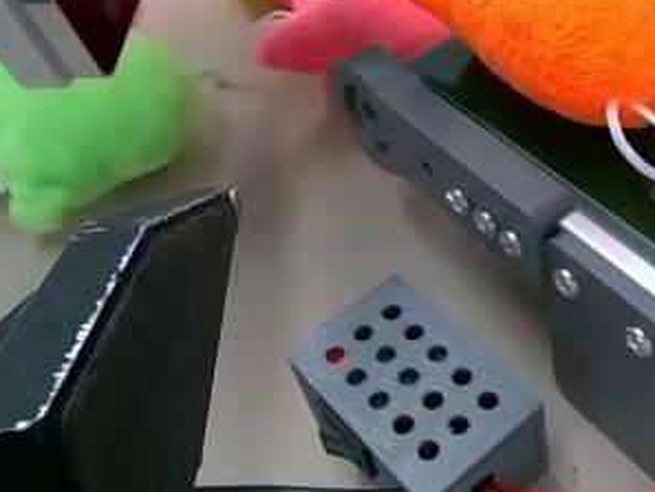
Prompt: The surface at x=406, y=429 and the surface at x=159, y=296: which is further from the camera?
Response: the surface at x=406, y=429

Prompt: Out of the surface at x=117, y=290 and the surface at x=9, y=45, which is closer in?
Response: the surface at x=117, y=290

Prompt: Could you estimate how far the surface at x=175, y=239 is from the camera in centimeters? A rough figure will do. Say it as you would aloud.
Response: eight centimetres

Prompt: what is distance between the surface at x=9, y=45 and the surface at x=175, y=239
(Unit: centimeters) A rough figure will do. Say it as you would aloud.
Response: seventeen centimetres

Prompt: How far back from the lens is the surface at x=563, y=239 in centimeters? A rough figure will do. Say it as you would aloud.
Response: twenty centimetres

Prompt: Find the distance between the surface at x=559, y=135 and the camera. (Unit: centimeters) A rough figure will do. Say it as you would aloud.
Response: twenty-two centimetres

